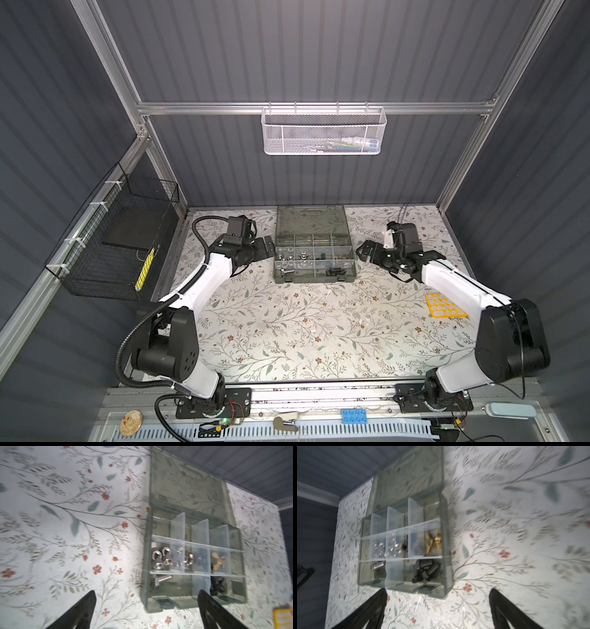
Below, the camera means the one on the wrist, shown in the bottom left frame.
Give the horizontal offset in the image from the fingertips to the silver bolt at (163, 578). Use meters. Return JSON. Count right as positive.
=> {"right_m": 0.039}
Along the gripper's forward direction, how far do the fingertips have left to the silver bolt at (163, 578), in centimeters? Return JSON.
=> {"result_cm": 10.8}
